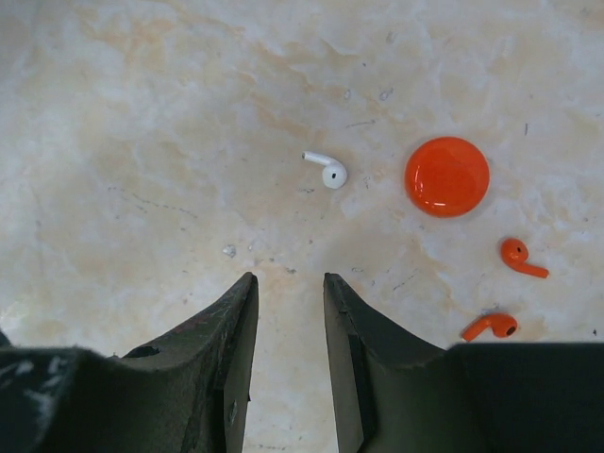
The camera is separated from the point at (169, 229) by 25 cm.
The estimated distance from the point at (125, 182) to the point at (169, 229) is 5 cm.
The point at (287, 350) sits 24 cm from the camera.
The point at (495, 45) lies at a distance from the point at (78, 53) of about 29 cm.
